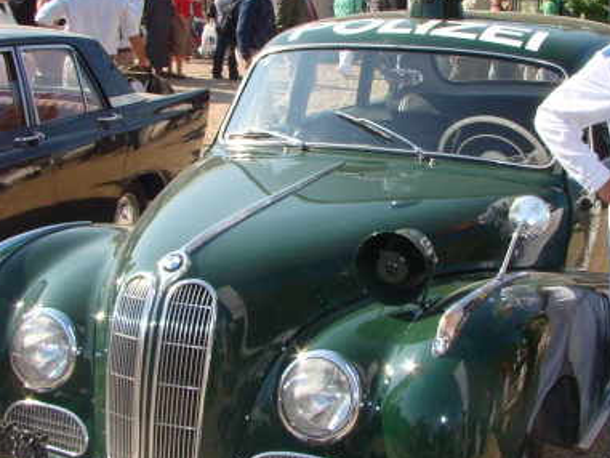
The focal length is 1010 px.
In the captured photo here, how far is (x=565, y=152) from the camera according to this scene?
3.62m

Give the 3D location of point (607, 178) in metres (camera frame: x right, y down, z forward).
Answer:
(1.08, -0.18, 3.56)

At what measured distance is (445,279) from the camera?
349cm

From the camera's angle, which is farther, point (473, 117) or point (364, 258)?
point (473, 117)

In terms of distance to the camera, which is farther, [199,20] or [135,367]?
[199,20]

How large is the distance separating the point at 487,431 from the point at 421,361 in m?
0.27

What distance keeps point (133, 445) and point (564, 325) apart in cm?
144

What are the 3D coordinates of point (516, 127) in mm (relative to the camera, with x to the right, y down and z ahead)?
(903, -434, 4264)

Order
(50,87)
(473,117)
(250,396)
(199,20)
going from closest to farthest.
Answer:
(250,396), (473,117), (50,87), (199,20)

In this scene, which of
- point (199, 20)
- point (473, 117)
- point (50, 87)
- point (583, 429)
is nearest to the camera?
point (583, 429)

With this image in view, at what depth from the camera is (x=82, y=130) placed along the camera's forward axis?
20.0 feet

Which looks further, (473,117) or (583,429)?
(473,117)

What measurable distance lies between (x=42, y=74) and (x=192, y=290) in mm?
3428

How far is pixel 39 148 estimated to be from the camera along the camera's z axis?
18.8ft

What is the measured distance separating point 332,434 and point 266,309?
17.3 inches

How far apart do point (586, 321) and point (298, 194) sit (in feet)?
3.73

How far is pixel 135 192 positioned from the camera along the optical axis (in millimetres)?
6650

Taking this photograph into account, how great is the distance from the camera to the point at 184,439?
9.83 ft

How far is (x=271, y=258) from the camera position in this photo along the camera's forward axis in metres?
3.20

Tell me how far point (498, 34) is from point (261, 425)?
232cm

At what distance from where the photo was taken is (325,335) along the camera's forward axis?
304cm

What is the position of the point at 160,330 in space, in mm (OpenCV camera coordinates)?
(-424, 300, 3023)

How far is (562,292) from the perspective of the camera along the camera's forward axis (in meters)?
3.48
